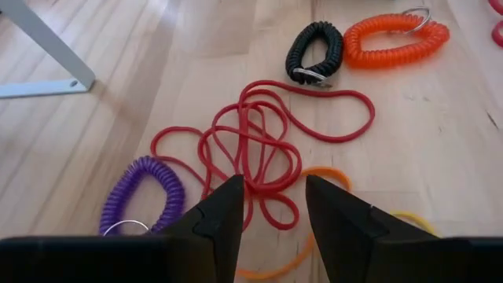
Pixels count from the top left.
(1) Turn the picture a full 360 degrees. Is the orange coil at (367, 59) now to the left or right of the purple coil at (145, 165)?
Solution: Right.
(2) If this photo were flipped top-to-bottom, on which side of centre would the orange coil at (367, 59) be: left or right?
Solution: Right.
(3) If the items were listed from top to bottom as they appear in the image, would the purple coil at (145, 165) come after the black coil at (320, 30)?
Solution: Yes.
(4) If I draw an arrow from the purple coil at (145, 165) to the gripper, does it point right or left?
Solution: Right.
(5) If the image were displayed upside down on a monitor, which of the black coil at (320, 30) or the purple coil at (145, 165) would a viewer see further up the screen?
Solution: The purple coil.
